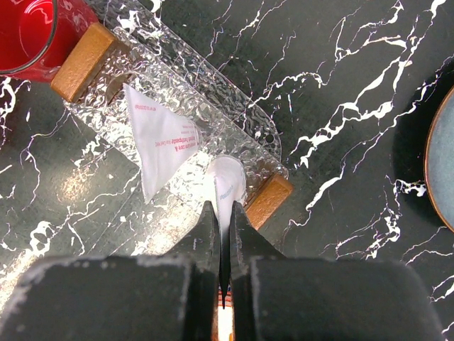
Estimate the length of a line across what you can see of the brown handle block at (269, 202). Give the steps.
Physical size ~ 2.0 cm
Opposite edges: (257, 192), (276, 209)
Size in pixels = sqrt((276 - 257)**2 + (209 - 192)**2) = 25 px
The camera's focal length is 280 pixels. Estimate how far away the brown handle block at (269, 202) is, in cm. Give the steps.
Distance from the camera = focal length * physical size / size in pixels = 280 * 2.0 / 25 = 22.4 cm
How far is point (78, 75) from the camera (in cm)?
19.7
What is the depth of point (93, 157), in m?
0.292
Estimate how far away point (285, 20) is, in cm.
26.7
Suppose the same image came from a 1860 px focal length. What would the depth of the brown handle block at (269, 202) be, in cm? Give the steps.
Distance from the camera = focal length * physical size / size in pixels = 1860 * 2.0 / 25 = 148.8 cm
